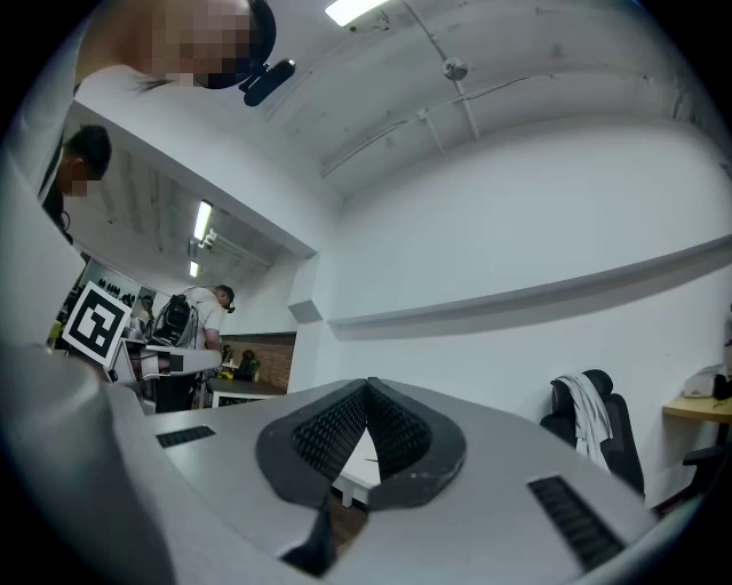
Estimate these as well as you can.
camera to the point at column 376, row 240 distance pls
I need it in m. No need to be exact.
roughly 1.5 m
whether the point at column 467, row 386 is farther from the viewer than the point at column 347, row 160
no
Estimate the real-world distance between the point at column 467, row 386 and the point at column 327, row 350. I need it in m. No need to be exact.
roughly 1.1 m
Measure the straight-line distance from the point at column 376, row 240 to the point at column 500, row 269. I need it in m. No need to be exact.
roughly 1.0 m
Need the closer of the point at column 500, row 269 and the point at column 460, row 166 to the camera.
the point at column 500, row 269
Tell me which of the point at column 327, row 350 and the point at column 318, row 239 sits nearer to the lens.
the point at column 327, row 350
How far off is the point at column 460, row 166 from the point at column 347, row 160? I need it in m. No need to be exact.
roughly 1.2 m
